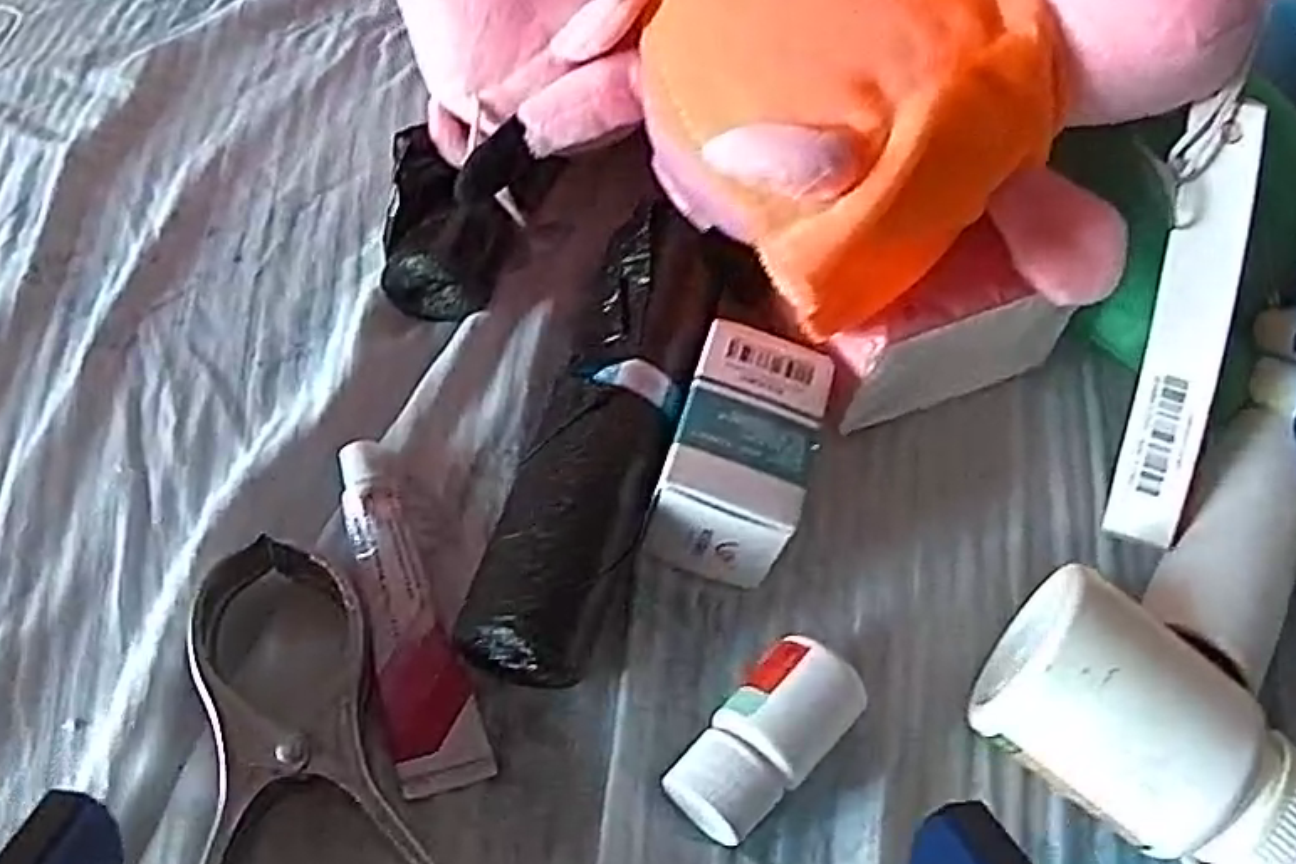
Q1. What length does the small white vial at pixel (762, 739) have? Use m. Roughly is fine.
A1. I'd guess 0.05 m.

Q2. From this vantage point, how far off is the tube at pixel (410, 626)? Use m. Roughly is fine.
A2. The camera is 0.27 m from the tube at pixel (410, 626).

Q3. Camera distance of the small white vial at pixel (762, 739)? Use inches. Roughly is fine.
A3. Maybe 9 in.

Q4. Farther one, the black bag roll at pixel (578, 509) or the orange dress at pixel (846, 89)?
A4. the black bag roll

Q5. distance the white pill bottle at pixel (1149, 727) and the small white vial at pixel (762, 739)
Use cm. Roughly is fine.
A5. Roughly 10 cm in a straight line.

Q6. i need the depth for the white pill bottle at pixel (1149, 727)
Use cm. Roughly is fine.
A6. Roughly 21 cm.

